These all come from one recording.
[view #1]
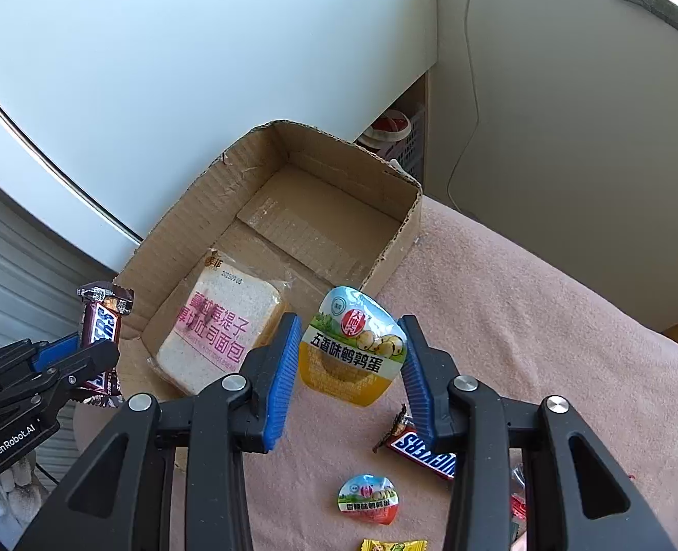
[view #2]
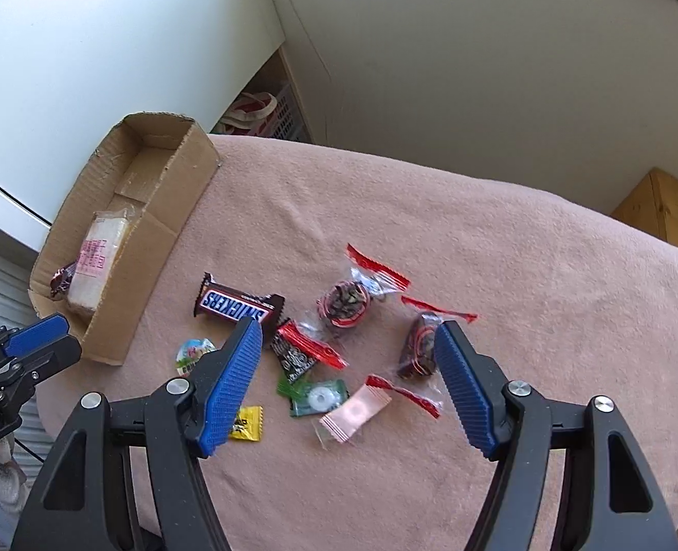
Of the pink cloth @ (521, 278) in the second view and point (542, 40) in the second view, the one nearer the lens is the pink cloth @ (521, 278) in the second view.
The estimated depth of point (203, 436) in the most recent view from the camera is 0.07 m.
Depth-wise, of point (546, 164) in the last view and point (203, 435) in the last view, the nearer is point (203, 435) in the last view.
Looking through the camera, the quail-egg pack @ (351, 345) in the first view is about 0.11 m away.
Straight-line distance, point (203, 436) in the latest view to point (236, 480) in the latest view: 0.19 m.
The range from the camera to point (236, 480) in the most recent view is 0.21 m.
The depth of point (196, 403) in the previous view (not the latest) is 0.07 m.
